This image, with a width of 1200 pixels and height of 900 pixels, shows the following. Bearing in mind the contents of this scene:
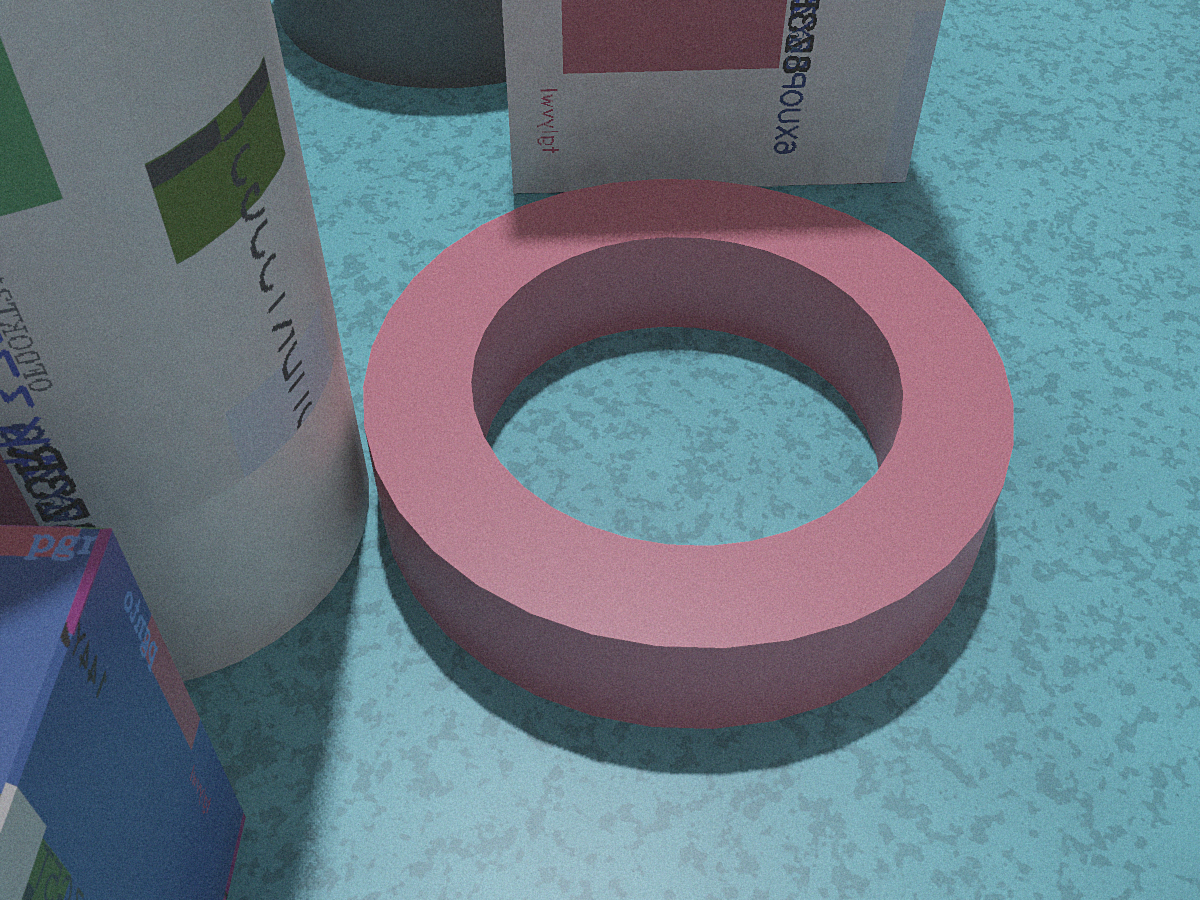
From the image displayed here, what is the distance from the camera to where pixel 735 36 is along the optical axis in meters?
0.269

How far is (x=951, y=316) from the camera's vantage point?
0.235 m

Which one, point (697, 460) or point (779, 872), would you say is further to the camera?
point (697, 460)

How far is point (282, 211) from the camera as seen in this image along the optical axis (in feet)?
0.569

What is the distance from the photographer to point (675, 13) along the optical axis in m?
0.264

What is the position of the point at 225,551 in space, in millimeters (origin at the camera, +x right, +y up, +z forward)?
(-57, -16, 194)

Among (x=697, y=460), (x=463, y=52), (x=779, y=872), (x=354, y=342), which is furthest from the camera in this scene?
(x=463, y=52)

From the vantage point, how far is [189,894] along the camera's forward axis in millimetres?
169

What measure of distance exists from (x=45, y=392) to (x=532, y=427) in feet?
0.348

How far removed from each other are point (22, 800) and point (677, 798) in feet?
0.340

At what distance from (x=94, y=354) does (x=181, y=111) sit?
0.033 meters

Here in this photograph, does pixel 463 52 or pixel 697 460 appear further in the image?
pixel 463 52

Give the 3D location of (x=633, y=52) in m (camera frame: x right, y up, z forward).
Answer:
(0.007, 0.085, 0.271)

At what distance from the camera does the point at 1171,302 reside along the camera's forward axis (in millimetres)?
274

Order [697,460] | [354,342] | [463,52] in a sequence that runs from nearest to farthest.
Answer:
1. [697,460]
2. [354,342]
3. [463,52]

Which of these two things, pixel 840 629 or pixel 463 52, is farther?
pixel 463 52

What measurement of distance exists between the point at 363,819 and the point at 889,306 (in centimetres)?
13.0

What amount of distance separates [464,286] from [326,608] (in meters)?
0.065

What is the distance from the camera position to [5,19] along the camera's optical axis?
0.126 m

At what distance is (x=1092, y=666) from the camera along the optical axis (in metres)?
0.213

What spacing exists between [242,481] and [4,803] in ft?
0.247

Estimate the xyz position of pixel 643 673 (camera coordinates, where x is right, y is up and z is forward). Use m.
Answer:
(0.007, -0.034, 0.194)

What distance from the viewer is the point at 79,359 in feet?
0.516
